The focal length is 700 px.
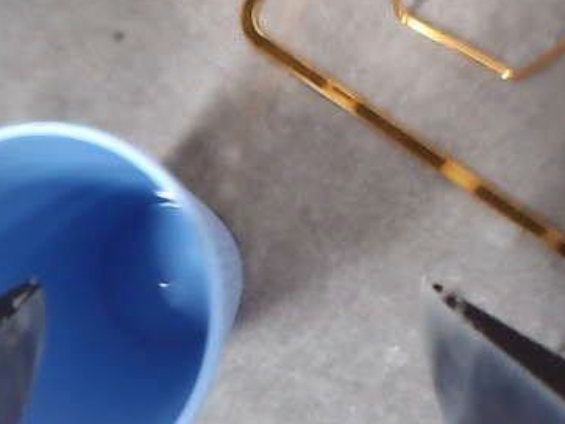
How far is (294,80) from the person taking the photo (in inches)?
9.98

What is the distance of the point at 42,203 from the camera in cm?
20.6

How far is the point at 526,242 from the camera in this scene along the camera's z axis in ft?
0.800

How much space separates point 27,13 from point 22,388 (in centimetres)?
19.0

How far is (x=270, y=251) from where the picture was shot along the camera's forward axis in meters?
0.253

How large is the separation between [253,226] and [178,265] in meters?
0.031

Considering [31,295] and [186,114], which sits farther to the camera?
[186,114]

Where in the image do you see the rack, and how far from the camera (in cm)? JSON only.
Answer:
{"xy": [425, 153], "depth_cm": 24.8}

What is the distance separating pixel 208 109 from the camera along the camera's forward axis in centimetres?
25.6

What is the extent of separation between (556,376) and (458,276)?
0.483 feet

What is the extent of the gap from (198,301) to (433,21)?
0.131 m

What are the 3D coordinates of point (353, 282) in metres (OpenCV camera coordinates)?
(0.025, 0.025, 0.250)

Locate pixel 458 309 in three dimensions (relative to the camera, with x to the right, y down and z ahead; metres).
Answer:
(0.030, 0.016, 0.122)

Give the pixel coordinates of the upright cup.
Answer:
(55,306)

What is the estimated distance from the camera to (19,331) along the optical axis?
0.112 m

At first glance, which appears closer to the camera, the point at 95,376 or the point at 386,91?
the point at 95,376

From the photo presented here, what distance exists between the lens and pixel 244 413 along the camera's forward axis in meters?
0.253

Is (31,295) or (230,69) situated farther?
(230,69)

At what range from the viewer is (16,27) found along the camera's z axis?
0.867ft
